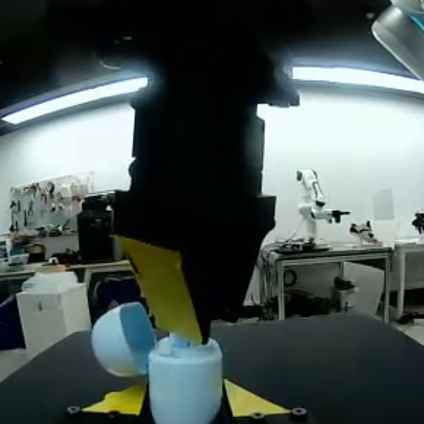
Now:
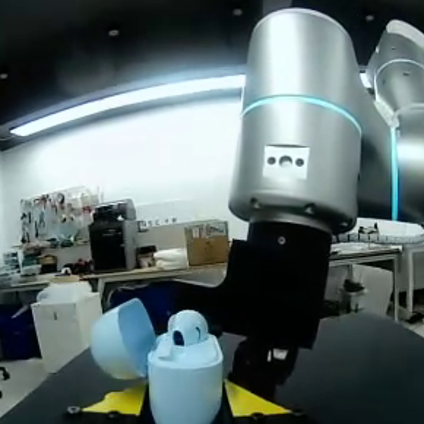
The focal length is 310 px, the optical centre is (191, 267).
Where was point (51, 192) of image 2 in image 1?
[41, 180]
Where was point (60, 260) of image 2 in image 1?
[48, 250]
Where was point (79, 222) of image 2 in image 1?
[68, 212]
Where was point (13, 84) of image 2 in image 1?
[7, 71]
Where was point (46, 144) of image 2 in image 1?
[37, 132]
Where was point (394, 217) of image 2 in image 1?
moved
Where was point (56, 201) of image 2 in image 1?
[45, 189]
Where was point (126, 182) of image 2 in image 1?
[116, 171]
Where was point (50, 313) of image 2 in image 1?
[35, 303]
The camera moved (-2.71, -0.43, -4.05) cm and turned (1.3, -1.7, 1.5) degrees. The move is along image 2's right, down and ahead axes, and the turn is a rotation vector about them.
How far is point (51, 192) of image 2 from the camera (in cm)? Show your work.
In image 1: (41, 180)
Lens distortion: too large to triangulate
Estimated depth: about 337.5 cm
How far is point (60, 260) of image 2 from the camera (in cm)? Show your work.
In image 1: (48, 250)
Lens distortion: too large to triangulate
Estimated depth: about 336.9 cm
